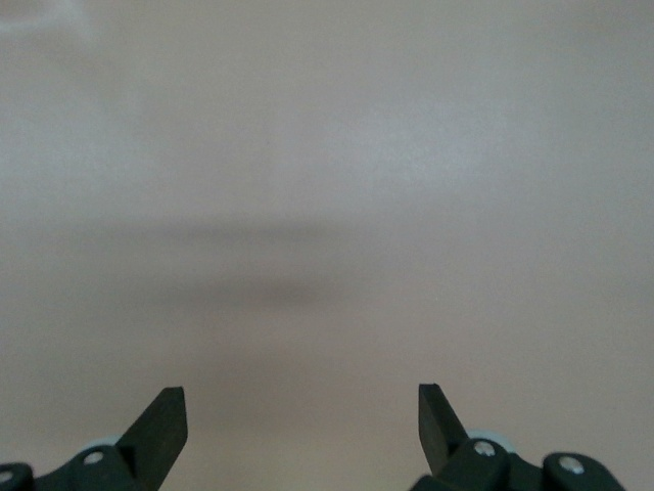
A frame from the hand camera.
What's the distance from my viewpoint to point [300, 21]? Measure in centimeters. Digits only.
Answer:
56.4
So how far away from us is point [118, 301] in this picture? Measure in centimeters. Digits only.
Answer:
64.4
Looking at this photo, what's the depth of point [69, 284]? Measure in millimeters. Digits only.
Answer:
644
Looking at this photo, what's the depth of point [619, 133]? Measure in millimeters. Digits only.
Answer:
558
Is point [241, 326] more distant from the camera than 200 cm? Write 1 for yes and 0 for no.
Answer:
0
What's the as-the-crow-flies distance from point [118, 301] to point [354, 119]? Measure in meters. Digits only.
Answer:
0.476
